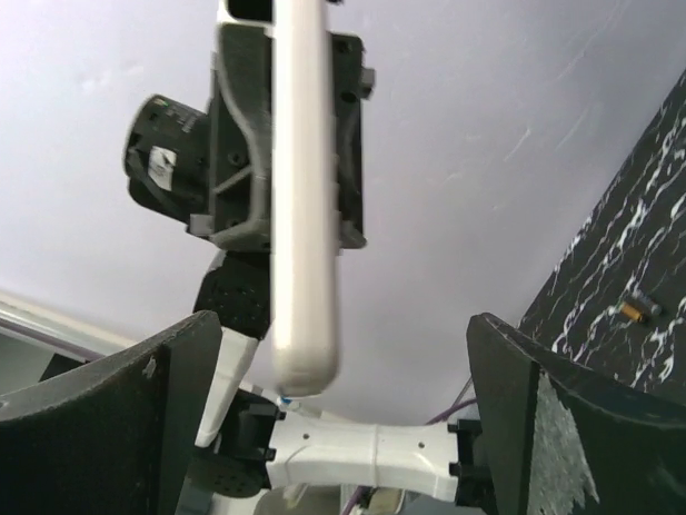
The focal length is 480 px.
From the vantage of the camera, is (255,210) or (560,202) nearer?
(255,210)

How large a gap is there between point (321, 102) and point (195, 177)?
0.17 metres

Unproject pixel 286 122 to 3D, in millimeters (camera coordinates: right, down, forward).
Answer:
(-16, -38, 136)

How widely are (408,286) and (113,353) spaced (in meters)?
0.48

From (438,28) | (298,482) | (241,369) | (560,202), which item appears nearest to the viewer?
(241,369)

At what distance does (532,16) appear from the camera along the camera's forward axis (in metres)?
0.62

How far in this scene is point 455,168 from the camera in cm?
69.8

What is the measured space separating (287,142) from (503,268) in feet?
2.22

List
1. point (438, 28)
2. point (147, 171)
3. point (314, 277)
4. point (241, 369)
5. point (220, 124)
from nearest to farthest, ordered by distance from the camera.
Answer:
point (314, 277), point (220, 124), point (147, 171), point (241, 369), point (438, 28)

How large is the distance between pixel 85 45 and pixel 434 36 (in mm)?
461

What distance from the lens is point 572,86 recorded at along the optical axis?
653 millimetres

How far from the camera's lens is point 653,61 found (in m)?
0.64

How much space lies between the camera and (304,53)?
0.14 metres

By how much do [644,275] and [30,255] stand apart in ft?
2.82

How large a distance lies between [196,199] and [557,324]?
545 millimetres

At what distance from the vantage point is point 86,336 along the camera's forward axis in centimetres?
78.3

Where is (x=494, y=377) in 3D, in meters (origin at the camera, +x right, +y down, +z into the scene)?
(0.037, 0.029, 0.114)

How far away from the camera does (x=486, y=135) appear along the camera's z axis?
2.230 feet

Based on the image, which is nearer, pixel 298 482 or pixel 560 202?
pixel 298 482

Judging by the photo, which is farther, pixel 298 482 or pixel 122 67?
pixel 122 67

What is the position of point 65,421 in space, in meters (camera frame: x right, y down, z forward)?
(-0.041, 0.024, 0.073)

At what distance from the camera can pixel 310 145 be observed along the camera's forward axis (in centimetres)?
13.3

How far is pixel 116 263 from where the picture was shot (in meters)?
0.76
